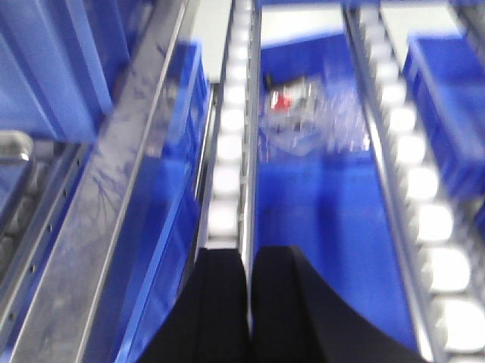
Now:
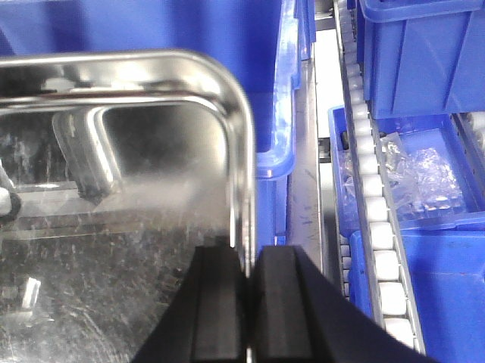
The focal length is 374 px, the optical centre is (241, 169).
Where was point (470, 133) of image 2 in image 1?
[366, 47]
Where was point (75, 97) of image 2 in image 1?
out of view
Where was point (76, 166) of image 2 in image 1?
out of view
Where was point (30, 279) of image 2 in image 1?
out of view
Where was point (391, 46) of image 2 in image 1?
out of view
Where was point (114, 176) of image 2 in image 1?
out of view
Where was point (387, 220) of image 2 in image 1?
[242, 112]
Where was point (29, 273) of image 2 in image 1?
out of view
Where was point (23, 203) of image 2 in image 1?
out of view
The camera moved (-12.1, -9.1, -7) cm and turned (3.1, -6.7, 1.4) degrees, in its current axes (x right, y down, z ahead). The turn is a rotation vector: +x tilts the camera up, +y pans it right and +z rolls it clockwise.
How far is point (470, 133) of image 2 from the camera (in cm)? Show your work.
In image 1: (366, 47)
Lens distortion: small
Corrected for the turn = (366, 47) rotated by (-3.1, 6.7, -1.4) degrees = (411, 60)
Parallax in y = 60 - 133 = -73 px
Pixels from centre = 60 - 169 = -109 px
Depth = (focal length * move down - pixels from centre * move ahead) / parallax = (374 * (-9.1) - (-109) * (-7)) / (-73) = (-3403.4 - 763) / (-73) = -4166.4 / (-73) = 57.1 cm
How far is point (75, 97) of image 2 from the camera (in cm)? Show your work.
In image 1: out of view, so can't triangulate
Estimated depth ~ 17.3 cm
